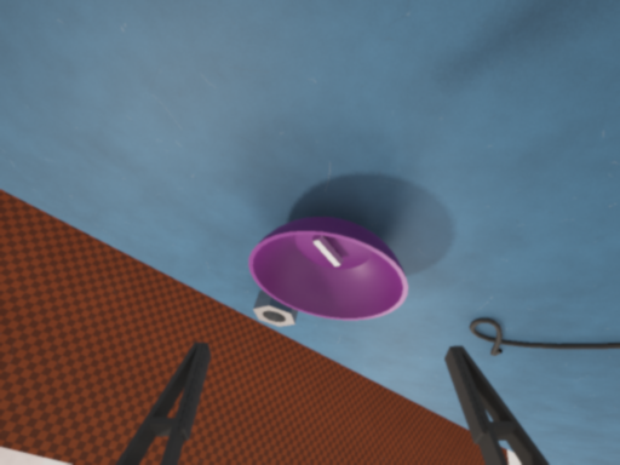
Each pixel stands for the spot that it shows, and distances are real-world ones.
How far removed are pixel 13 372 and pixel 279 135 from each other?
568 millimetres

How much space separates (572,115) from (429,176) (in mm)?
67

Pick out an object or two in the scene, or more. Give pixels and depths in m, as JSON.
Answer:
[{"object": "nut", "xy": [274, 305], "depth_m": 0.319}, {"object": "bowl", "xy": [323, 282], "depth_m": 0.280}]

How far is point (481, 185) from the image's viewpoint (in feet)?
0.62

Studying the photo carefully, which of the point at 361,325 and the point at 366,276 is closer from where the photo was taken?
the point at 366,276

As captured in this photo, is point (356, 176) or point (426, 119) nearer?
point (426, 119)

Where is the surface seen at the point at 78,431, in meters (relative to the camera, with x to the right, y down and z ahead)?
(-0.348, 0.299, 0.507)

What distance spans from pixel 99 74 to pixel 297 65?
11.2 cm

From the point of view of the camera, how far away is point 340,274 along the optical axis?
0.28 metres

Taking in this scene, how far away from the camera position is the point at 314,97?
169 millimetres

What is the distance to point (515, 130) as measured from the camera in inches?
6.32

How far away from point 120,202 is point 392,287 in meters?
0.22

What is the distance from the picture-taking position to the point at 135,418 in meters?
0.56

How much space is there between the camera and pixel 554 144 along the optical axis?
162mm

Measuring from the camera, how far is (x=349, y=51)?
0.15 m

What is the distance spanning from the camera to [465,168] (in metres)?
0.18

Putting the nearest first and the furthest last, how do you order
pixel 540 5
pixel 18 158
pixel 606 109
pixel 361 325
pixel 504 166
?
pixel 540 5 < pixel 606 109 < pixel 504 166 < pixel 18 158 < pixel 361 325

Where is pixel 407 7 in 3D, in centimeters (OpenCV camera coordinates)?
(3.8, -8.8, 13.2)
